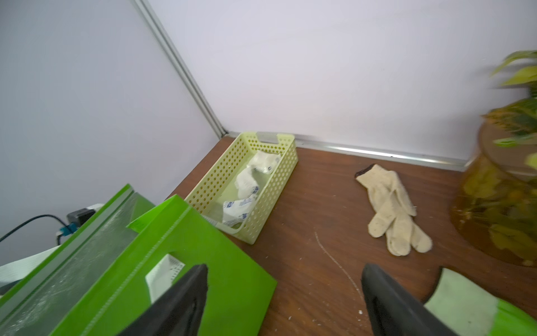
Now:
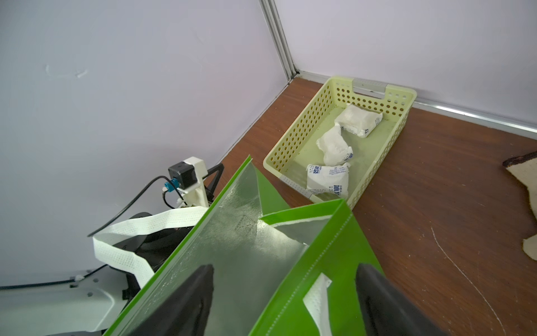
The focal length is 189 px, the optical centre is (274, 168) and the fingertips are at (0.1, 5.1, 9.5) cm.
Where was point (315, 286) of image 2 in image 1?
[158, 263]
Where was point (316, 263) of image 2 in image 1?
[159, 244]
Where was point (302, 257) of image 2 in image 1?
[139, 237]
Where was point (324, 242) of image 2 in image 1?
[164, 227]
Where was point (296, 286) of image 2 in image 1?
[138, 262]
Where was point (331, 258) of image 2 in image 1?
[177, 243]
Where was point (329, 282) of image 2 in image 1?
[180, 264]
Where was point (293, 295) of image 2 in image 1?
[136, 270]
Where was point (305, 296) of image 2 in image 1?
[149, 272]
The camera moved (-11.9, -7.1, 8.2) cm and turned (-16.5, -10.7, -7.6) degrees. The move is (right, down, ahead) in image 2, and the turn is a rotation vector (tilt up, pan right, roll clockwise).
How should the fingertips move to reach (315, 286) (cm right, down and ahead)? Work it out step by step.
Same point in image 1: (158, 263)
Lens distortion: small
With the camera's turn undone = (158, 263) rotated by (16.5, 10.7, 7.6) degrees = (203, 186)
Shift in x = 203 - 315 = -112 px
Pixels from centre = 203 - 274 = -71 px
Depth = (focal length · move right - pixels from centre · move ahead) / shift = (189 · (-11.9) - (-71) · 8.2) / (-112) = (-2249.1 - (-582.2)) / (-112) = -1666.9 / (-112) = 14.9 cm
Right of the camera ≈ 3.2 cm
Down from the camera ≈ 8.7 cm
Offset = (right, down, depth) - fingertips = (3.2, 8.7, 14.9) - (0.1, 5.1, 9.5) = (3.1, 3.6, 5.4) cm
Between the fingers? no
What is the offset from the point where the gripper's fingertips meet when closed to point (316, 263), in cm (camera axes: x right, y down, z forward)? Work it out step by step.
Same point in image 1: (159, 244)
Lens distortion: small
With the camera's turn undone = (159, 244) rotated by (16.5, 10.7, 7.6) degrees = (203, 171)
Shift in x = 203 - 316 = -113 px
Pixels from centre = 203 - 274 = -71 px
Depth = (focal length · move right - pixels from centre · move ahead) / shift = (189 · (-11.9) - (-71) · 8.2) / (-113) = (-2249.1 - (-582.2)) / (-113) = -1666.9 / (-113) = 14.8 cm
Right of the camera ≈ 3.3 cm
Down from the camera ≈ 6.9 cm
Offset = (right, down, depth) - fingertips = (3.3, 6.9, 14.8) - (0.1, 5.1, 9.5) = (3.2, 1.8, 5.3) cm
Between the fingers? no
